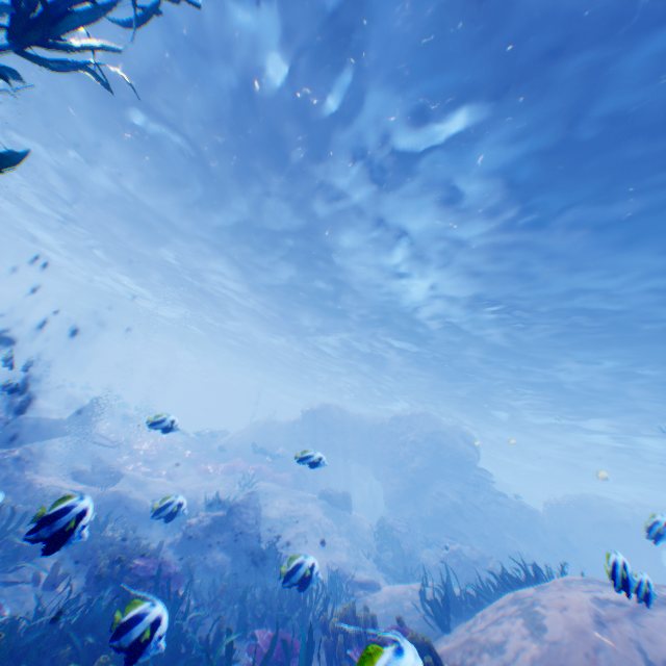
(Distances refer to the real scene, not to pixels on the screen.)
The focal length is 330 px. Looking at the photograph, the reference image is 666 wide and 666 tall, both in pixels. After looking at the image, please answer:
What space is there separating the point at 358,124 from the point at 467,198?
408cm

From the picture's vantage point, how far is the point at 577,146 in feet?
27.1

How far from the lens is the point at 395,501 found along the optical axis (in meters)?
23.0

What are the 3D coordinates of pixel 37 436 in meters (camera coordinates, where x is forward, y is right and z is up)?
(13.26, -11.75, -4.12)

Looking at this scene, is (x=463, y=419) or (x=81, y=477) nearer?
(x=81, y=477)

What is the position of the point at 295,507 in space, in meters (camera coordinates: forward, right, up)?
(16.55, -1.89, -8.66)

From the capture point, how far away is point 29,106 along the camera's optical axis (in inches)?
513

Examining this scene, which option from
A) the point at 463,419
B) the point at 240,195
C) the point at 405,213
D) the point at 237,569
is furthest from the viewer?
the point at 463,419

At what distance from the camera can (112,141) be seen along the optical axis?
13320 millimetres

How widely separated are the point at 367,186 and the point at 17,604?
13142 mm

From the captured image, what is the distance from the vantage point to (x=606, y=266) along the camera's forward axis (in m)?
11.3

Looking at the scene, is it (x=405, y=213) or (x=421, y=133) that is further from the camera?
(x=405, y=213)

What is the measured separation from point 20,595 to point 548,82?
48.5 feet

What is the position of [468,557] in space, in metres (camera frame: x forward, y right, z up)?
(14.35, 5.85, -9.66)

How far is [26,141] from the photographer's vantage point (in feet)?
49.5

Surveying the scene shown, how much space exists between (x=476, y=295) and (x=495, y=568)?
11613 millimetres

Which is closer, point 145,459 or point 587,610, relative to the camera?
point 587,610

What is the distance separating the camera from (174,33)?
8.85 meters

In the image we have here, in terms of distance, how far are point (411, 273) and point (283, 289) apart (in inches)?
340

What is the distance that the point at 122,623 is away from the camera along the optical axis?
3125mm

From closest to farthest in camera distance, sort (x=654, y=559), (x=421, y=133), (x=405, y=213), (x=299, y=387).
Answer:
(x=421, y=133)
(x=405, y=213)
(x=654, y=559)
(x=299, y=387)

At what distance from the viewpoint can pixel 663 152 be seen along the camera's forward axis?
782cm

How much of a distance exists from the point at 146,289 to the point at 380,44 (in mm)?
27600
